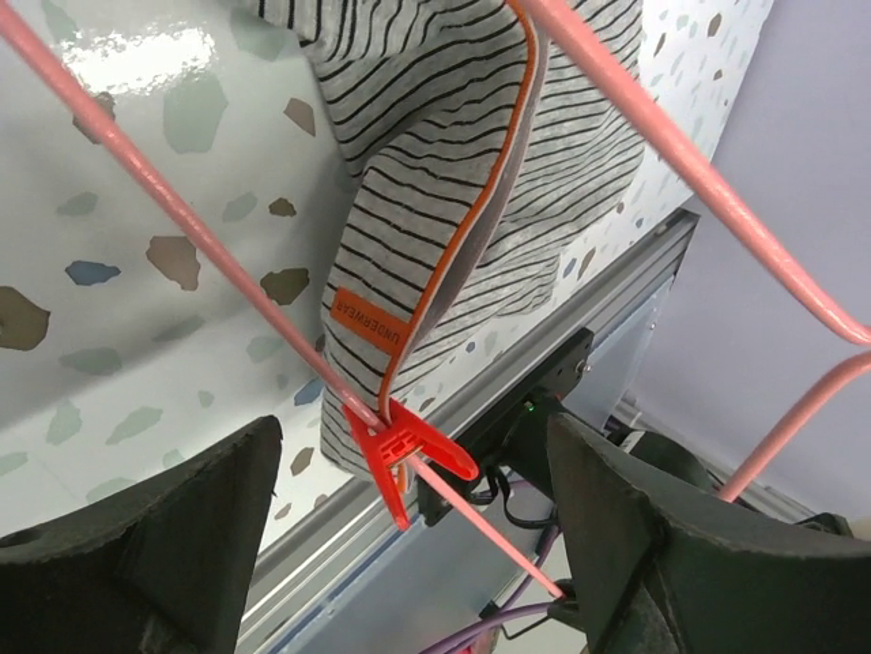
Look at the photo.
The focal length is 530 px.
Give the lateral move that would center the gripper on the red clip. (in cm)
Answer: Left 0.2 cm
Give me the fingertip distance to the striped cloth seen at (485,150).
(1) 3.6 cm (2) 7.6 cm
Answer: (2) 7.6 cm
